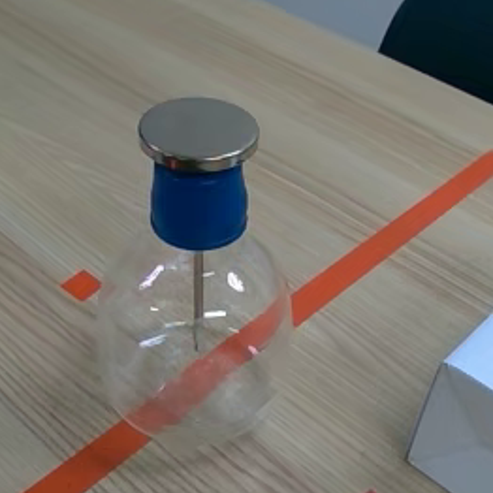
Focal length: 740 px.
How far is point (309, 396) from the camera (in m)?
0.401
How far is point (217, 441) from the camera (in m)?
0.365
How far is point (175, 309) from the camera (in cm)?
31.4
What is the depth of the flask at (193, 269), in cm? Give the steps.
Actual size: about 16.2 cm
Opposite edges: (193, 98), (193, 446)
Size in pixels = 446 - 98 = 348 px
Depth = focal length * actual size / size in pixels = 740 * 16.2 / 348 = 34.4 cm
